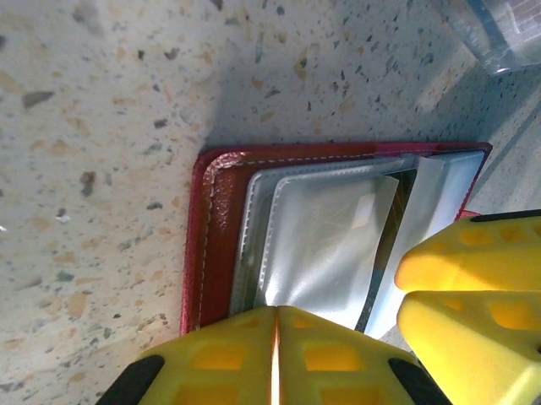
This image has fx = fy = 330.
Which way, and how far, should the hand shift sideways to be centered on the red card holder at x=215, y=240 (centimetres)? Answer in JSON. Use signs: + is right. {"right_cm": -1.3}
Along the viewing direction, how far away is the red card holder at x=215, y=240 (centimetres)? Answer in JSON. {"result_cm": 7.1}
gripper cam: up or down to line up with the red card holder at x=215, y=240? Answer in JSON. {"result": "up"}
